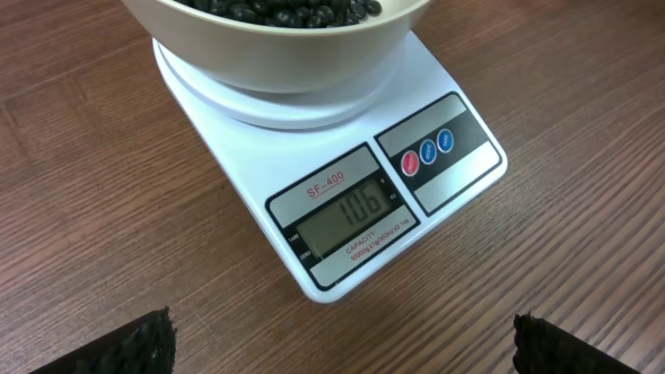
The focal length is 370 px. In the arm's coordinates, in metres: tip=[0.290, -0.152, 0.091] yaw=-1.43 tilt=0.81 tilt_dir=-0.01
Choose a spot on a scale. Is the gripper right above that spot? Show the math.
Scale: at (364, 180)
Going straight down, the gripper lands at: (318, 334)
Error right in the image ≈ 0.021 m
Error up in the image ≈ 0.081 m
Image right, in the arm's axes = (cos(yaw), sin(yaw)) = (cos(-1.43), sin(-1.43)) = (0.140, -0.990)
Image up, in the arm's axes = (-sin(yaw), cos(yaw)) = (0.990, 0.140)
Move = error right × image right + error up × image up = 0.021 × (0.140, -0.990) + 0.081 × (0.990, 0.140) = (0.083, -0.009) m
Goal = tip + move = (0.290, -0.152) + (0.083, -0.009) = (0.373, -0.161) m
Length of the move = √(0.083² + (-0.009)²) = 0.083 m
Lined up (within 0.02 m)? 0.083 ≥ 0.02, so no
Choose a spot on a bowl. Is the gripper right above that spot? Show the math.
Bowl: at (273, 51)
Going straight down, the gripper lands at: (318, 334)
Error right in the image ≈ -0.028 m
Error up in the image ≈ 0.097 m
Image right, in the arm's axes = (cos(yaw), sin(yaw)) = (cos(-1.43), sin(-1.43)) = (0.140, -0.990)
Image up, in the arm's axes = (-sin(yaw), cos(yaw)) = (0.990, 0.140)
Move = error right × image right + error up × image up = -0.028 × (0.140, -0.990) + 0.097 × (0.990, 0.140) = (0.092, 0.041) m
Goal = tip + move = (0.290, -0.152) + (0.092, 0.041) = (0.382, -0.111) m
Length of the move = √(0.092² + 0.041²) = 0.101 m
Lined up (within 0.02 m)? 0.101 ≥ 0.02, so no
